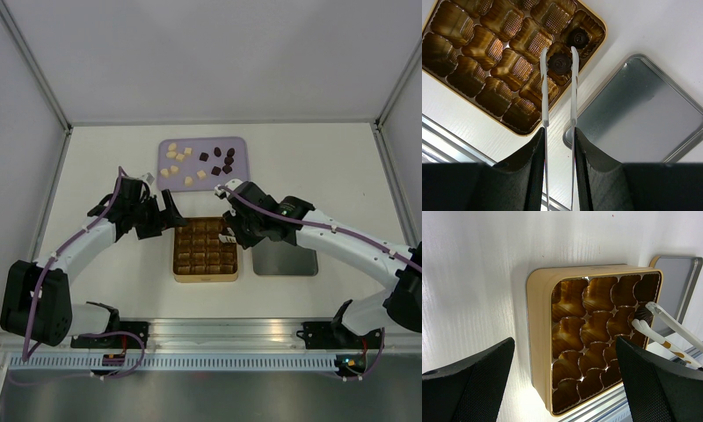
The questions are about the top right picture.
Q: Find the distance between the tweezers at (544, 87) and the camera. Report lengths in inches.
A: 6.3 in
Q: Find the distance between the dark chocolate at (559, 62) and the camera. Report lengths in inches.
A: 8.0 in
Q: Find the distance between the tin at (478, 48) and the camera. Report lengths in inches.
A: 8.7 in
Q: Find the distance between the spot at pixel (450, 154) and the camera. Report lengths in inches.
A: 12.0 in
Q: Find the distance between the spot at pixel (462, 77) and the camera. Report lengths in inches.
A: 8.9 in
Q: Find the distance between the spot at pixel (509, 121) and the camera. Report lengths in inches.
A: 8.8 in
